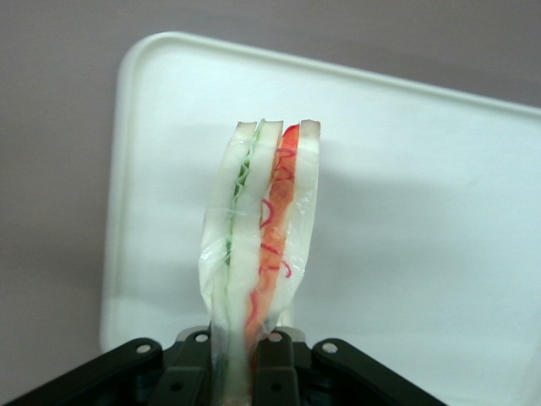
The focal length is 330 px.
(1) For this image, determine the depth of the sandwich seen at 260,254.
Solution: approximately 118 mm
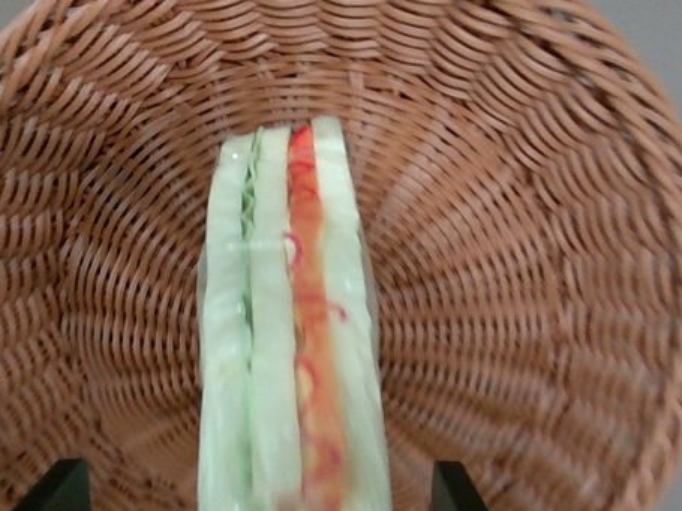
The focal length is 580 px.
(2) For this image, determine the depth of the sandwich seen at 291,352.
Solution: approximately 162 mm
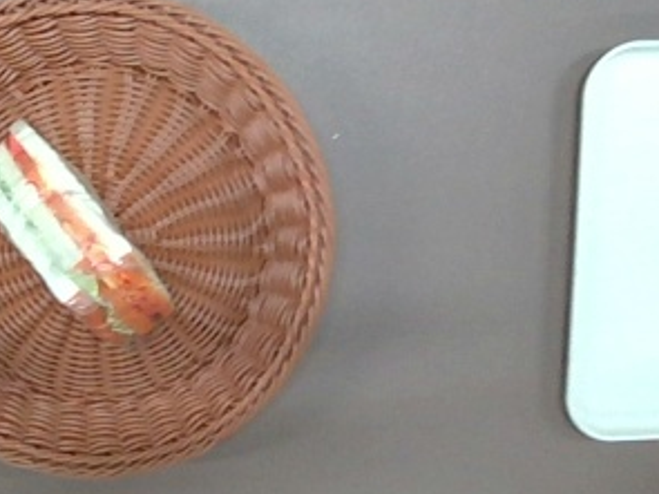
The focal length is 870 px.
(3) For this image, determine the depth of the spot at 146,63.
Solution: approximately 536 mm
